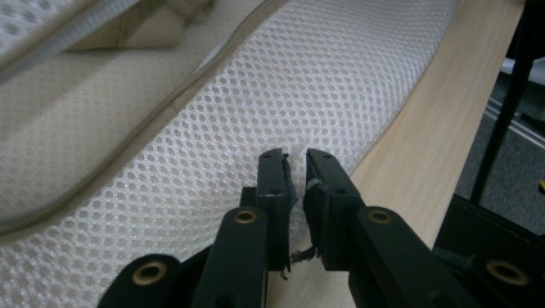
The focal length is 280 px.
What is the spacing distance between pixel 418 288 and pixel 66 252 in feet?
0.344

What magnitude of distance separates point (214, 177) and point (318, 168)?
4.1 cm

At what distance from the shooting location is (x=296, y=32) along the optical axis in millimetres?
137

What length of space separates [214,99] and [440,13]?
0.144 meters

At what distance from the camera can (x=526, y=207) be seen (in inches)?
31.99

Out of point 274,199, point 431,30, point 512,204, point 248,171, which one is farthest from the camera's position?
point 512,204

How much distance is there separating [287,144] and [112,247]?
7.1 cm

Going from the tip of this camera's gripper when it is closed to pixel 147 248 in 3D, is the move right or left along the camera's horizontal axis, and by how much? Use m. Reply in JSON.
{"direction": "left", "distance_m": 0.053}

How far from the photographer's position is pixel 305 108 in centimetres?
11.5

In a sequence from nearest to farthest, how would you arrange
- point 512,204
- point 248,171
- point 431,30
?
1. point 248,171
2. point 431,30
3. point 512,204

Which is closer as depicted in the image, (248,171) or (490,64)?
(248,171)

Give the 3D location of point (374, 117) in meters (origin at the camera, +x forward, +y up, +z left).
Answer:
(0.131, 0.017, -0.048)

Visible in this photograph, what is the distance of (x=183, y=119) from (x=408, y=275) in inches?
3.90

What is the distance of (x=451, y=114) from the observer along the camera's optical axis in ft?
0.463

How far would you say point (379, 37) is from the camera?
14.9cm

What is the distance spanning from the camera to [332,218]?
0.238 ft

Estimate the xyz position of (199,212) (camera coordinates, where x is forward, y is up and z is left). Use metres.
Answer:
(0.102, -0.021, 0.027)

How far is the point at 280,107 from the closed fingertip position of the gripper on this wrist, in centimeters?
2.8

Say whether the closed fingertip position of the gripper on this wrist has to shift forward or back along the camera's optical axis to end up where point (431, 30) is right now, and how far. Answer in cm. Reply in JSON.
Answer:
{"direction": "forward", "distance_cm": 4.5}

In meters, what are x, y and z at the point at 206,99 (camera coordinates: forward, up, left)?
(0.127, 0.025, 0.030)

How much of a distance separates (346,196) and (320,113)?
52 mm

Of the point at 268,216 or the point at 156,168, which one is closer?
the point at 268,216

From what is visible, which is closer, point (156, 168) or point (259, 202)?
point (259, 202)

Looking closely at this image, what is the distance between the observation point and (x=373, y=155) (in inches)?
4.96

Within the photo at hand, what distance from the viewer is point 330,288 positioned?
96 millimetres

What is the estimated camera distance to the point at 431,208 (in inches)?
4.74

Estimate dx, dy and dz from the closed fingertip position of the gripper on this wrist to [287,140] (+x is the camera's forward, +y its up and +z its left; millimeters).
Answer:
(-5, 13, 4)
